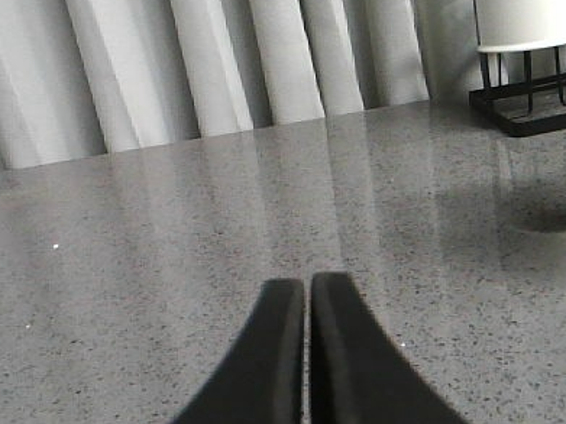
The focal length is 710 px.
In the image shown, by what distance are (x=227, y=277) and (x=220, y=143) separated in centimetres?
31.4

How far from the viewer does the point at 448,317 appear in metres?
0.366

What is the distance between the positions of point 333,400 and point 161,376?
303 millimetres

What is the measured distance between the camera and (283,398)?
0.082 metres

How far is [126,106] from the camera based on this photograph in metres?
0.770

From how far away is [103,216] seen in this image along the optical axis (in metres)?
0.610

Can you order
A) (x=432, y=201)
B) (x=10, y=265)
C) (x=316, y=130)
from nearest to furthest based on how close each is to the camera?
(x=432, y=201), (x=10, y=265), (x=316, y=130)

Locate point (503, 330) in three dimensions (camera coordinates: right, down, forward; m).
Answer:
(0.107, 0.057, 0.348)

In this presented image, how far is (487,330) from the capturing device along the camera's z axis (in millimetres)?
350

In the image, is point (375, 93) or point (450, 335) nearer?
point (450, 335)

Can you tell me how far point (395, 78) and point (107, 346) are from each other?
0.478m

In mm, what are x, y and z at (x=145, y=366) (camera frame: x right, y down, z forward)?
(-70, 79, 383)

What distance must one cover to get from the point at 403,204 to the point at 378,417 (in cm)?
44.6

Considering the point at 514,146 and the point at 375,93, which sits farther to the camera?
the point at 375,93

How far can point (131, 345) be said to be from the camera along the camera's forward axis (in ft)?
1.332

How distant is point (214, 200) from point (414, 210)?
17.7cm

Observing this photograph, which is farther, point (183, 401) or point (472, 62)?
point (472, 62)

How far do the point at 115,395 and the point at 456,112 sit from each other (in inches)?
18.23

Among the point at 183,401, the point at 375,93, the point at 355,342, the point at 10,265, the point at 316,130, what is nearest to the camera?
the point at 355,342

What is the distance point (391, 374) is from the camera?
0.084m

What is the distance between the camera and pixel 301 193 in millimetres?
574

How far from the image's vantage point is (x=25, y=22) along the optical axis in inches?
30.16

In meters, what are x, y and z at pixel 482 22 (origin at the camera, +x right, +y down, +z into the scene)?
(0.169, -0.160, 0.582)
